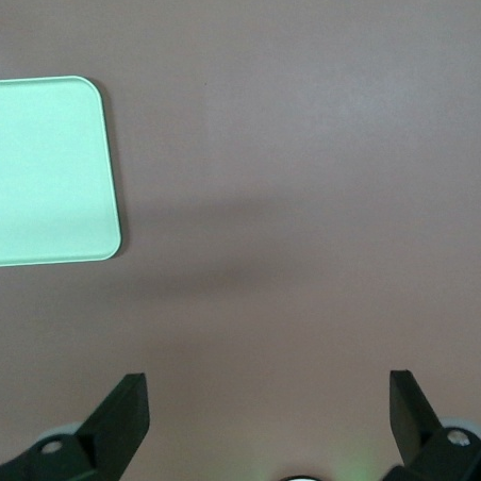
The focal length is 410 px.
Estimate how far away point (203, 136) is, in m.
0.596
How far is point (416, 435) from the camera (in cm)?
11.5
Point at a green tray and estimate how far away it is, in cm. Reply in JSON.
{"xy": [34, 201], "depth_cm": 60.7}
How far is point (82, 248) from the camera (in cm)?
62.2
